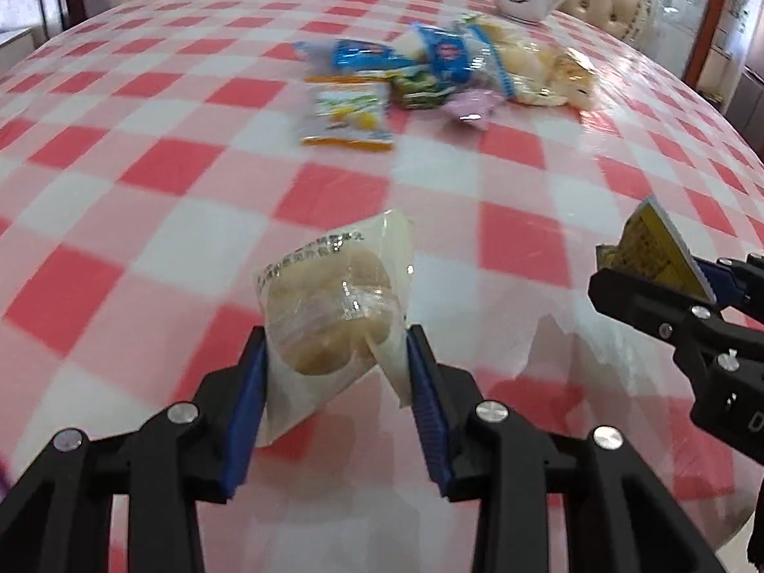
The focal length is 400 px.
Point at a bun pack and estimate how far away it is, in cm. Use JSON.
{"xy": [328, 312], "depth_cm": 10.1}
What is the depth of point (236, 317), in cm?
16.6
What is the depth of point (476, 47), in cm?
32.1
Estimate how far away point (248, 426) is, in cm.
8.3
